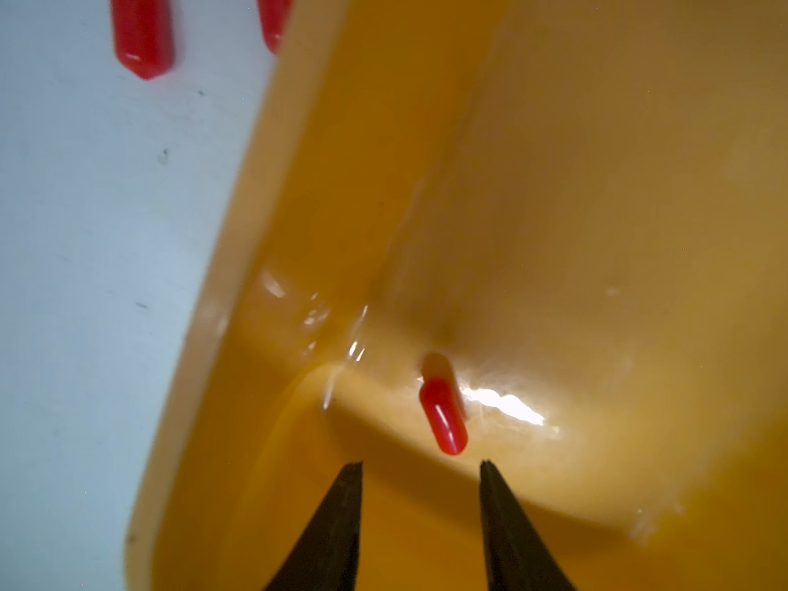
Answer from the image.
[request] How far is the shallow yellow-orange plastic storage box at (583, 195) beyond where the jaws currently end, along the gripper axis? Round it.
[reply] roughly 4 cm
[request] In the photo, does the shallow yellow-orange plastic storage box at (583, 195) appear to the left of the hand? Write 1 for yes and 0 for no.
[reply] 0
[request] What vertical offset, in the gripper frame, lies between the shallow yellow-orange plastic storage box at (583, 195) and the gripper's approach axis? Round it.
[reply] 7 cm up
